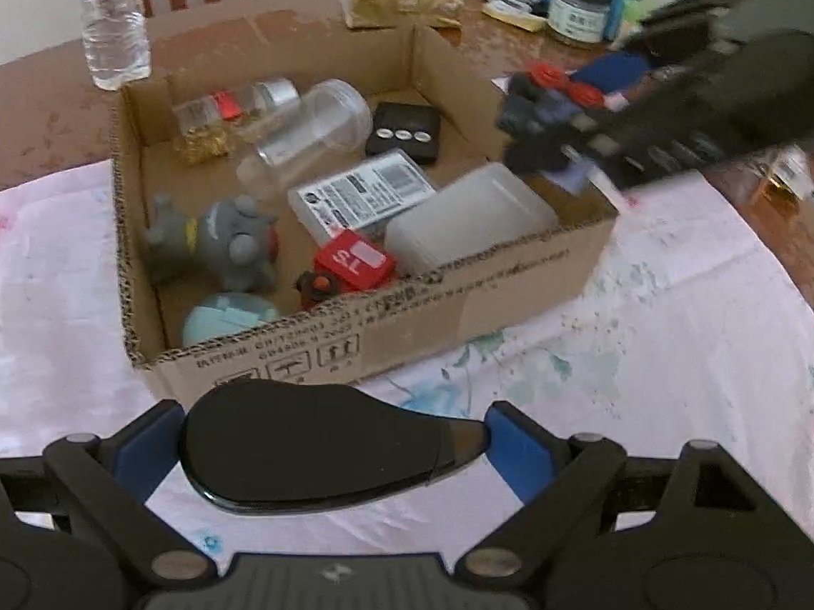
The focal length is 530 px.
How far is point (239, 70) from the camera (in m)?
0.373
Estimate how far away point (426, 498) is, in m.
0.241
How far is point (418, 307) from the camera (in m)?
0.240
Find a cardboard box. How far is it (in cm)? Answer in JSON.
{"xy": [356, 336], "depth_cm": 23.7}
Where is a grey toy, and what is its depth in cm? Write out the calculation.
Pixel: (233, 242)
Edges: (146, 243), (277, 243)
Apparent span = 277 - 146 = 131 px
Physical span ≈ 7.0 cm
Depth = focal length × physical span / apparent span = 530 × 7.0 / 131 = 28.3 cm
